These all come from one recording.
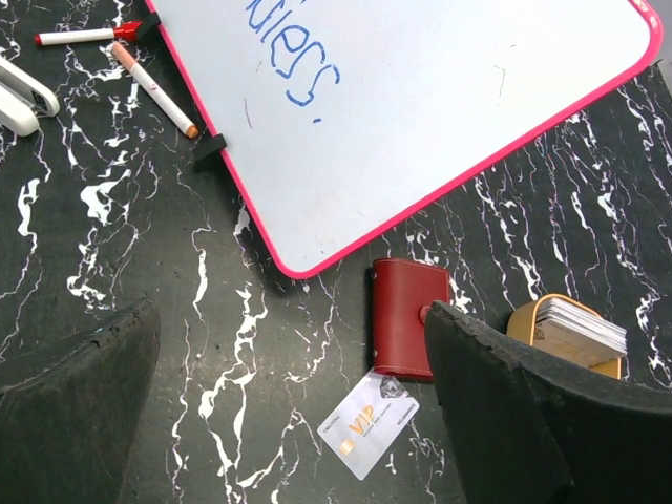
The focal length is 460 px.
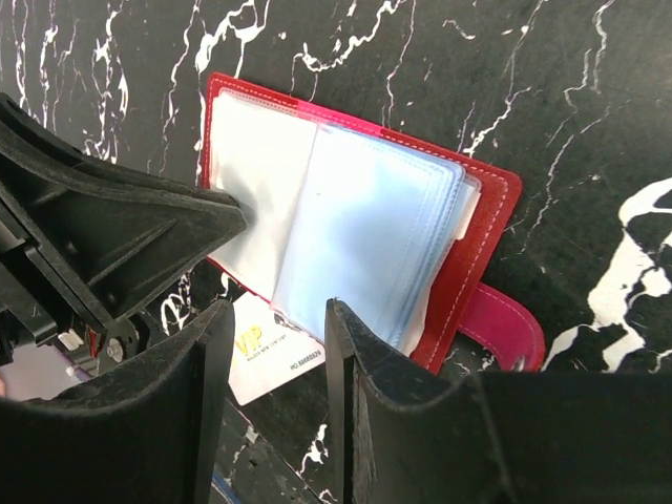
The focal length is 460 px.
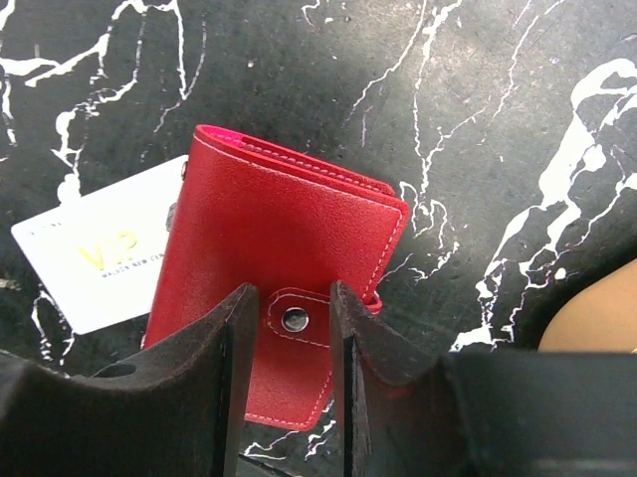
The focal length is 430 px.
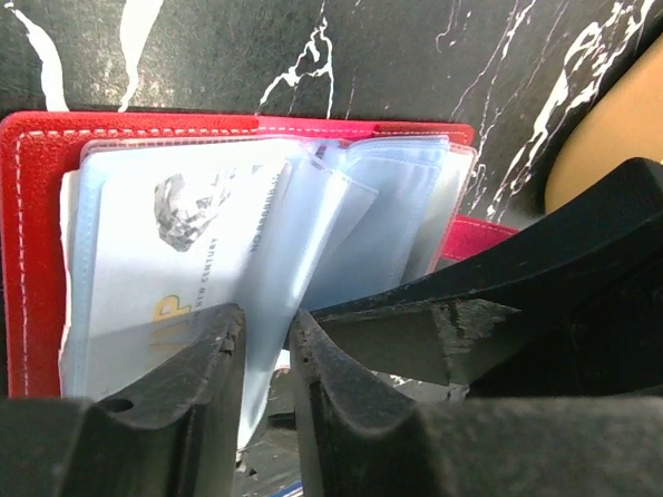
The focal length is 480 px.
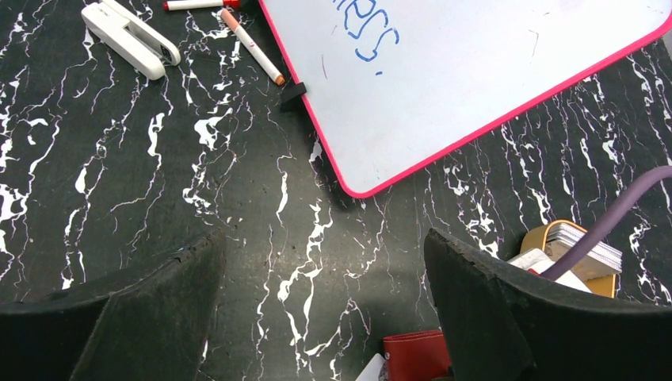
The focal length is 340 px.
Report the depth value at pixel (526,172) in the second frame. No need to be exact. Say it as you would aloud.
Sixteen centimetres.
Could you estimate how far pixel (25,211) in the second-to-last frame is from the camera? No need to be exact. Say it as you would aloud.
Nine centimetres.
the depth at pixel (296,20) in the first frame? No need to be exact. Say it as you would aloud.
Thirty-eight centimetres.
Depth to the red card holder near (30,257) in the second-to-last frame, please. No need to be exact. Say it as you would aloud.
Nine centimetres.
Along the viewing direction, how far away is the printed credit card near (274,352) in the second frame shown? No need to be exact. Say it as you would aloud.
Twenty-five centimetres.
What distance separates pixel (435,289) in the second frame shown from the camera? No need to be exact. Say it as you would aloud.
Eighteen centimetres.
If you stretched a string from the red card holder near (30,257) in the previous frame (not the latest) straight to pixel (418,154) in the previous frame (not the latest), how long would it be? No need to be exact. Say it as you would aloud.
Twelve centimetres.
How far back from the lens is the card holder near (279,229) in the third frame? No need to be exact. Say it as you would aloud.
Fourteen centimetres.
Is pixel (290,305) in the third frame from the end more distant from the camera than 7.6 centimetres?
Yes.
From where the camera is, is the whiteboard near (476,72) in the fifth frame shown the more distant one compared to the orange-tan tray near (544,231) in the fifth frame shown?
No.
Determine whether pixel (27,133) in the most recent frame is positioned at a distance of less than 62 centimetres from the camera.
Yes.
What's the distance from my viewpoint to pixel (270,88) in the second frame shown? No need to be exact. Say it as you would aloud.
Twenty-two centimetres.
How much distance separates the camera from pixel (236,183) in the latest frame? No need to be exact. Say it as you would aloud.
Thirty-seven centimetres.
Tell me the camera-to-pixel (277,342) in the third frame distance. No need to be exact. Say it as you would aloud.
Fifteen centimetres.
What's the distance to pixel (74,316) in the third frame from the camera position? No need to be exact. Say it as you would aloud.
Nineteen centimetres.
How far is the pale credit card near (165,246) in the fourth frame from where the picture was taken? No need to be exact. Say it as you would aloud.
Eleven centimetres.
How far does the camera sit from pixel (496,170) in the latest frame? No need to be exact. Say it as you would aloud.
Forty-seven centimetres.
